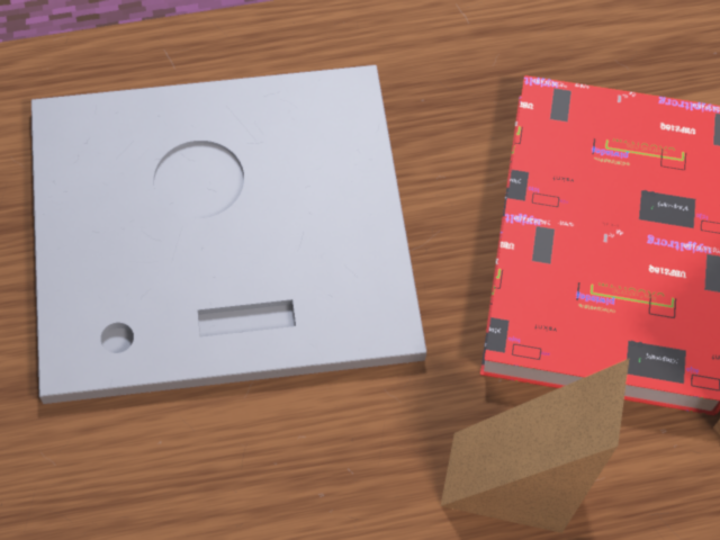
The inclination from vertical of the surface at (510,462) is 25°.
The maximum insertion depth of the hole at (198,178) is 4 mm.
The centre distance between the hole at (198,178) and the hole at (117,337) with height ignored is 109 mm.
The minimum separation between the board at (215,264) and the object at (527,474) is 45 mm.
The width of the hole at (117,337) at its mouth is 18 mm.
